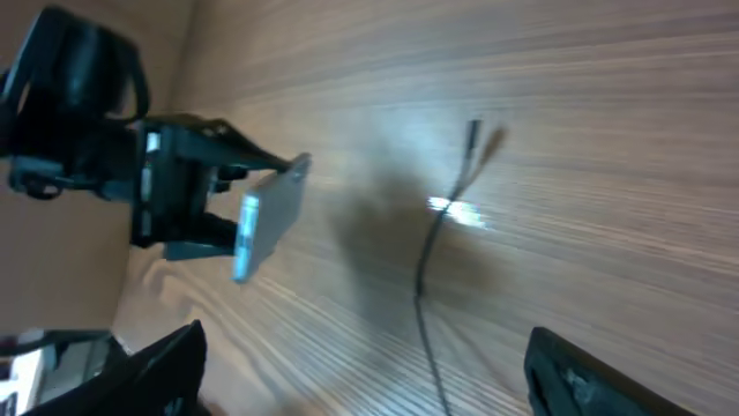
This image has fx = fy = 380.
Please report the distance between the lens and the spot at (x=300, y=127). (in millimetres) 509 millimetres.
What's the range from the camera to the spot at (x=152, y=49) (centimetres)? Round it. 80 centimetres.
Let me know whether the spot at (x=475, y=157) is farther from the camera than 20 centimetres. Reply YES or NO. YES.
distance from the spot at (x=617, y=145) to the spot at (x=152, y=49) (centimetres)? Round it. 89 centimetres.
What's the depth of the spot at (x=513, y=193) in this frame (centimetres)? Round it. 31 centimetres.
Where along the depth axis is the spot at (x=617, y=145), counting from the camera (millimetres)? 267 millimetres.
